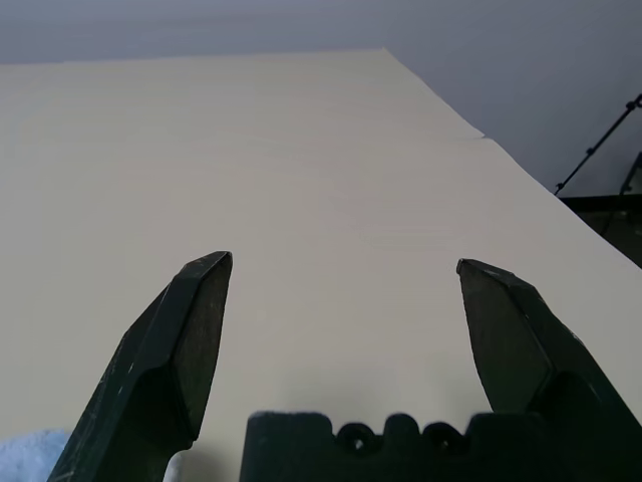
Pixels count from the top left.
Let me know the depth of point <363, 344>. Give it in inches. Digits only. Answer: 8.4
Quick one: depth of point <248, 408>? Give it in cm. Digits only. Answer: 19.1
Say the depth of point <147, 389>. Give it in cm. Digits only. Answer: 7.0
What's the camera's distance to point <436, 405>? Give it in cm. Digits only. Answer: 18.3
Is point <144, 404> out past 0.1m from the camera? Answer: No.
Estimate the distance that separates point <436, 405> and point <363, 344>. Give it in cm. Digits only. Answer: 4.8
